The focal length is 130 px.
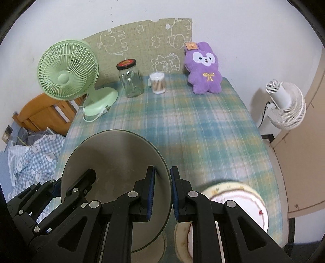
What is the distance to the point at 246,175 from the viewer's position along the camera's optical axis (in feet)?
0.852

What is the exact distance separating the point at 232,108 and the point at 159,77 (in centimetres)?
28.4

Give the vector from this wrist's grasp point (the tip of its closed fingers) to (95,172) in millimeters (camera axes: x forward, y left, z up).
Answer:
(15, 87, -7)

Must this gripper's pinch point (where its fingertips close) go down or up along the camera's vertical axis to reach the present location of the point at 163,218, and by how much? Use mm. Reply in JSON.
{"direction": "down", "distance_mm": 30}

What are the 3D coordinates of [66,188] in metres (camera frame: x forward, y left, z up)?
(0.105, 0.110, -0.058)

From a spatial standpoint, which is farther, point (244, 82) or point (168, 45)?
point (244, 82)

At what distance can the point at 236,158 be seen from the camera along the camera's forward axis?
0.289 m

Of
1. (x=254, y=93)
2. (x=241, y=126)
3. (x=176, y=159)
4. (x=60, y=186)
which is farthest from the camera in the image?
(x=254, y=93)

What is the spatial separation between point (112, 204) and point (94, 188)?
0.092 meters

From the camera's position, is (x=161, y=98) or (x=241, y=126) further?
(x=161, y=98)

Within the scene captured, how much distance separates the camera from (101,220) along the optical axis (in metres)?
0.061

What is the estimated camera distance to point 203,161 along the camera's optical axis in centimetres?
29.8

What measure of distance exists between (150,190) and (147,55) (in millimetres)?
530

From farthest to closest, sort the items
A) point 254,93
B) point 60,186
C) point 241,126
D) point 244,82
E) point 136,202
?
point 254,93 > point 244,82 > point 241,126 > point 60,186 > point 136,202

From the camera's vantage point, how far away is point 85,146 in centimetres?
12.7

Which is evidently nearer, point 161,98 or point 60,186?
point 60,186

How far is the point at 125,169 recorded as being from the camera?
153mm

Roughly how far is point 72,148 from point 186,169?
38.6 cm

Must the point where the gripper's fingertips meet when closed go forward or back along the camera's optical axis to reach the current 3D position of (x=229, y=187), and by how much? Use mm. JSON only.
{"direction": "forward", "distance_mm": 86}

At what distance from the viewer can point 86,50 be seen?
228 mm

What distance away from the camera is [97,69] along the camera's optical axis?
11.82 inches

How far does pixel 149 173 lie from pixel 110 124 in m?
0.344

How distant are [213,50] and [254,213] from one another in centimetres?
59.3

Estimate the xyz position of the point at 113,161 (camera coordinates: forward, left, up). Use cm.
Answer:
(15.0, 6.1, -2.9)

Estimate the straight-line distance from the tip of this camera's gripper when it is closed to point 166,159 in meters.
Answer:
0.184

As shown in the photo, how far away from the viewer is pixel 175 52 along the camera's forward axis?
429mm

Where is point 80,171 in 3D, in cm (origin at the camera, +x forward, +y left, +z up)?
(12.7, 9.9, -4.0)
